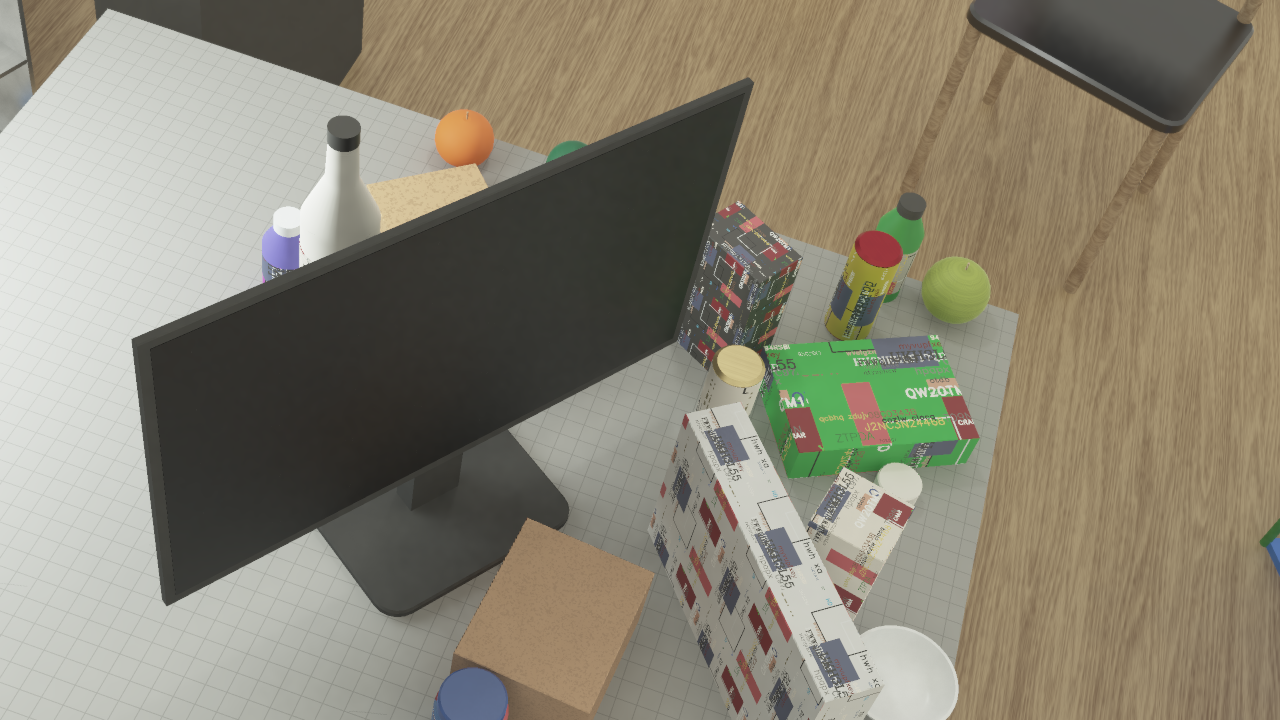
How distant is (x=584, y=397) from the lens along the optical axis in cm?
167.2

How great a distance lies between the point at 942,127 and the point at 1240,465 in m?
0.943

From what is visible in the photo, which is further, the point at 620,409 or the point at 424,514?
the point at 620,409

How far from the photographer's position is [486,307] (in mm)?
1338

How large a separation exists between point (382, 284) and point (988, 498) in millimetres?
1786

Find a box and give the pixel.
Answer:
(755, 580)

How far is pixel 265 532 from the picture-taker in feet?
4.481

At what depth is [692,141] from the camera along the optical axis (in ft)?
4.473

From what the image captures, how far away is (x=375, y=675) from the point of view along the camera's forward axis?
143.4cm

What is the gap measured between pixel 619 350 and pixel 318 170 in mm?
473

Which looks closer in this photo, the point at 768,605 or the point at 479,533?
the point at 768,605

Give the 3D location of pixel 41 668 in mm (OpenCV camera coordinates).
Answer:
(-519, 268, 1385)

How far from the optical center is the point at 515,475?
1583mm

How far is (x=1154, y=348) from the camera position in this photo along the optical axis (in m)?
3.081

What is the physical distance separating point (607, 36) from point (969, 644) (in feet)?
4.988

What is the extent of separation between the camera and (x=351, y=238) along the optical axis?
1.499 m

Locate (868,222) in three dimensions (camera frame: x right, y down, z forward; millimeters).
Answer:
(453, -272, 3165)

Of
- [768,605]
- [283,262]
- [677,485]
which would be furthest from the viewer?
[283,262]
